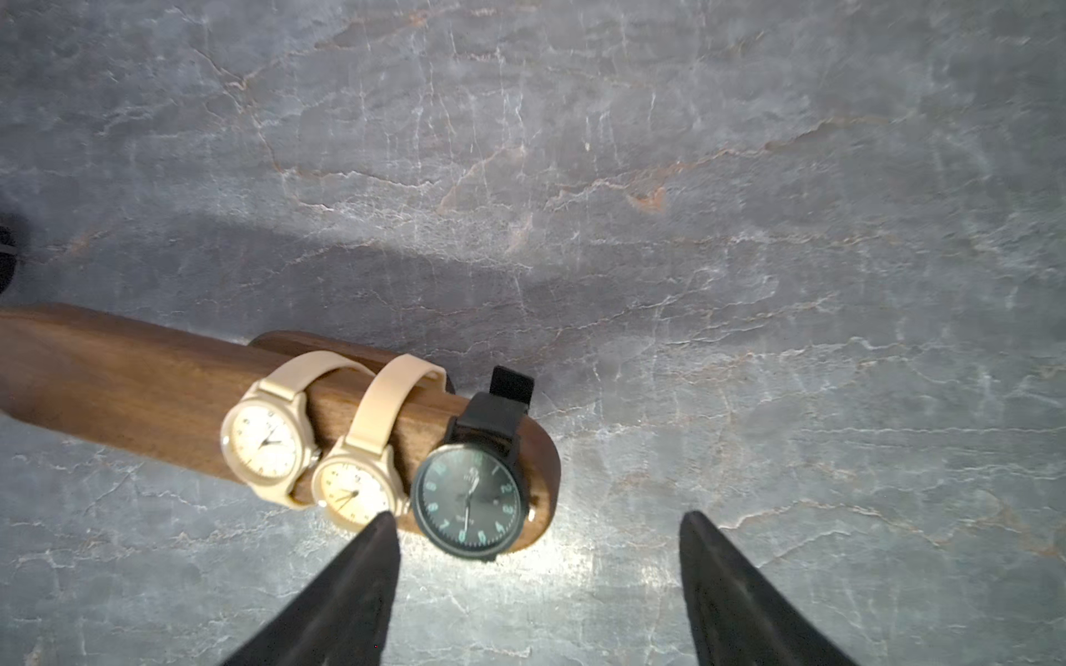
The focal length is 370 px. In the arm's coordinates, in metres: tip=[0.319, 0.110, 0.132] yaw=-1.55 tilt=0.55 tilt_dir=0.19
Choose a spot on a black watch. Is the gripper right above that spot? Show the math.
Black watch: pixel (470, 501)
Spot straight below the gripper: (548, 488)
Error right in the picture ≈ -0.026 m
Error up in the picture ≈ -0.002 m
Picture right, in the arm's axes = (cos(yaw), sin(yaw)) = (cos(-1.55), sin(-1.55)) = (0.021, -1.000)
Picture up, in the arm's axes = (-sin(yaw), cos(yaw)) = (1.000, 0.021)
Move = error right × picture right + error up × picture up = -0.026 × (0.021, -1.000) + (-0.002) × (1.000, 0.021) = (-0.003, 0.026) m
Goal = tip + move = (0.319, 0.110) + (-0.003, 0.026) = (0.316, 0.136) m
Length of the move = √((-0.003)² + 0.026²) = 0.026 m
Lined up (within 0.02 m)? 0.026 ≥ 0.02, so no
